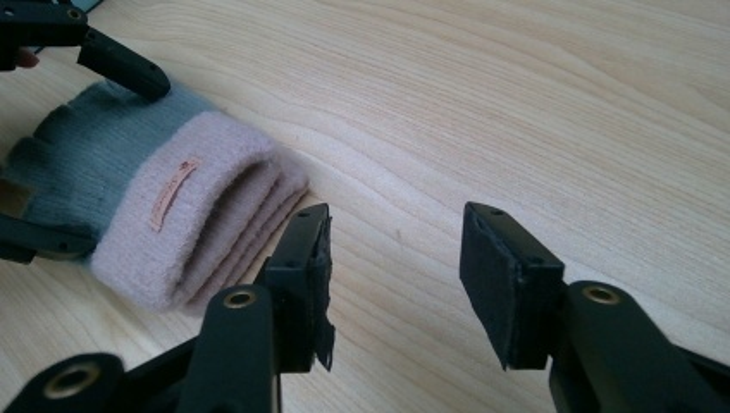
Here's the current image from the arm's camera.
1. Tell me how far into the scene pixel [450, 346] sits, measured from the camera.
~0.141 m
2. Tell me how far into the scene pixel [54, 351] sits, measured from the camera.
~0.162 m
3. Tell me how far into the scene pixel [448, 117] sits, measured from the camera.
~0.188 m
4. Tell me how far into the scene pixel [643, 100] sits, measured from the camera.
~0.176 m
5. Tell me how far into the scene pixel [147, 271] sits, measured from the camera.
~0.138 m
